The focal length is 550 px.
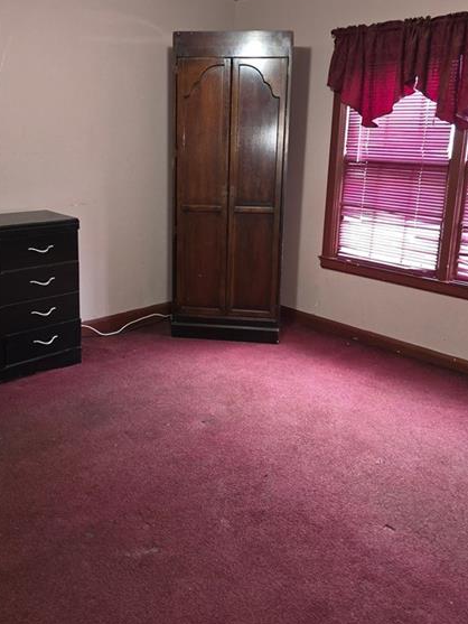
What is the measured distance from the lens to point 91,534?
2.06 meters

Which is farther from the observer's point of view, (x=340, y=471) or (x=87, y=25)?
(x=87, y=25)

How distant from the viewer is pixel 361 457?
8.62 feet

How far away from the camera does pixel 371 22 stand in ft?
11.6

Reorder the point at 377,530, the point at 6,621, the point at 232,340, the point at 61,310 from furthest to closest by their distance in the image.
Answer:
the point at 232,340 → the point at 61,310 → the point at 377,530 → the point at 6,621

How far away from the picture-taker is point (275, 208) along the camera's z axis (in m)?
3.72

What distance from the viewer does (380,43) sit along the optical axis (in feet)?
11.3

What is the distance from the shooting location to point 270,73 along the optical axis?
3.47 meters

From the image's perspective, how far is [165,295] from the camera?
4.41 m

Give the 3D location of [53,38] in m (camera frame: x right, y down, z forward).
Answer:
(-1.13, -1.71, 3.31)

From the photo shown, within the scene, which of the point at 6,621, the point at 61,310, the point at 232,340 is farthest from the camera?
the point at 232,340

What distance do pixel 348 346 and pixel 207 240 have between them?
4.07 feet

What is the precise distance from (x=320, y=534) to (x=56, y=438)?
1.28m

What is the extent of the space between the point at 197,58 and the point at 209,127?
442 mm

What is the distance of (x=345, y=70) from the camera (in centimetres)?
365

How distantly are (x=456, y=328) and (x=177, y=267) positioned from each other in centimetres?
186

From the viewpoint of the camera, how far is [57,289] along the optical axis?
10.7 ft

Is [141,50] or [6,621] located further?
[141,50]

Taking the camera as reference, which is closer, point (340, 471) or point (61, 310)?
point (340, 471)

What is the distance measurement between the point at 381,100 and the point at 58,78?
2.07 m

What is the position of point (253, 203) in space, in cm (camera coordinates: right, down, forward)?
(13, -74, 373)

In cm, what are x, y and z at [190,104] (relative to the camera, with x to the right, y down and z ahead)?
(-29, -137, 357)

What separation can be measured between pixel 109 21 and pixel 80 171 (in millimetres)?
1024
